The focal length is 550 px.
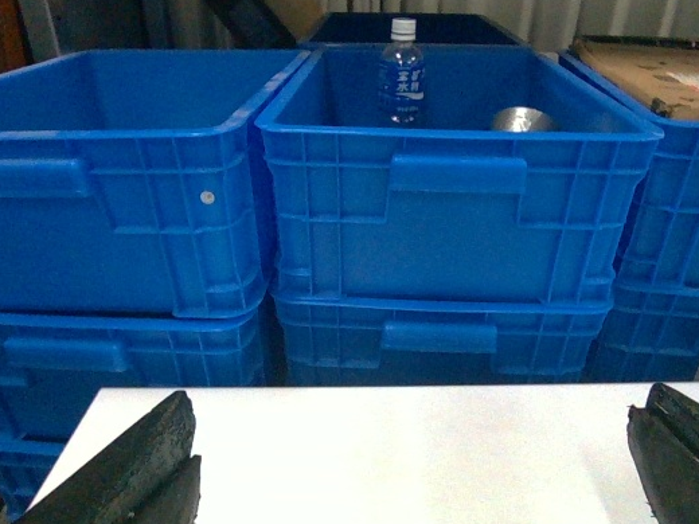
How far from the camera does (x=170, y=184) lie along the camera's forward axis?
16.19 inches

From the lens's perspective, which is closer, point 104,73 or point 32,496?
point 32,496

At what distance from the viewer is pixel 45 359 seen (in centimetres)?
48.6

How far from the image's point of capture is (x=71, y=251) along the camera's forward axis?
45.0 cm

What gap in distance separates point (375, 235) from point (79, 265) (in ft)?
0.807

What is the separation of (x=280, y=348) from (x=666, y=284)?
0.389m

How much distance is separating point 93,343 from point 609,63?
2.204ft

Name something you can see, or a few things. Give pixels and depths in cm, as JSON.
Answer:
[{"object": "white table", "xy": [401, 478], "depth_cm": 38.8}]

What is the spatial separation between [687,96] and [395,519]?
51.6 centimetres

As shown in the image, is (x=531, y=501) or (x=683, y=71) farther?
(x=683, y=71)

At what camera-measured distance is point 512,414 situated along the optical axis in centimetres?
44.0

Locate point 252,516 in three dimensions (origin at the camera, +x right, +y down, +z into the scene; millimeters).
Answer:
(-66, 172, 364)

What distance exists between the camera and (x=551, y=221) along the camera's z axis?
448mm

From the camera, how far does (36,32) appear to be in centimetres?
73.5

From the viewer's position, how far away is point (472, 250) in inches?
18.36

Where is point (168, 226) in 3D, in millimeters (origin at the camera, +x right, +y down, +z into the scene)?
(-141, -28, 431)

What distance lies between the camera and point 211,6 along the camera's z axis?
119.0 centimetres

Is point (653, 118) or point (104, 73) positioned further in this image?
point (104, 73)
